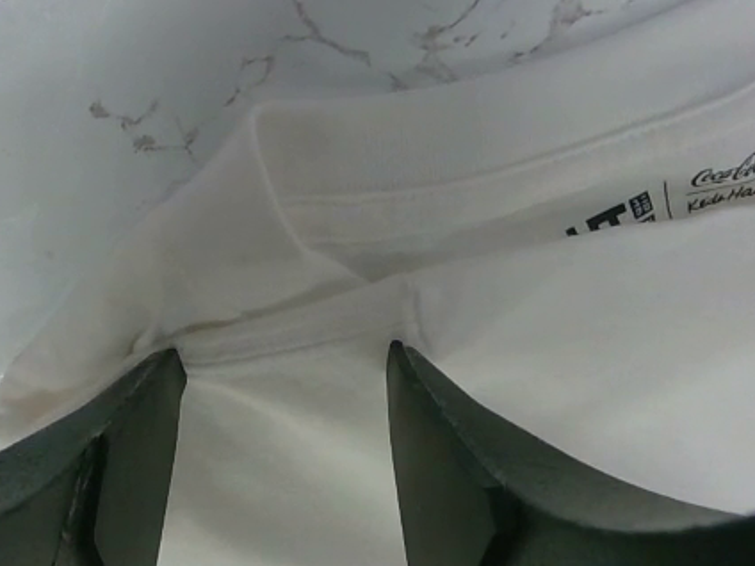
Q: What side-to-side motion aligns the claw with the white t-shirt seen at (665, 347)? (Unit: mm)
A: right by 91
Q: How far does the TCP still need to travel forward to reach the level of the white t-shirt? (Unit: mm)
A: 11
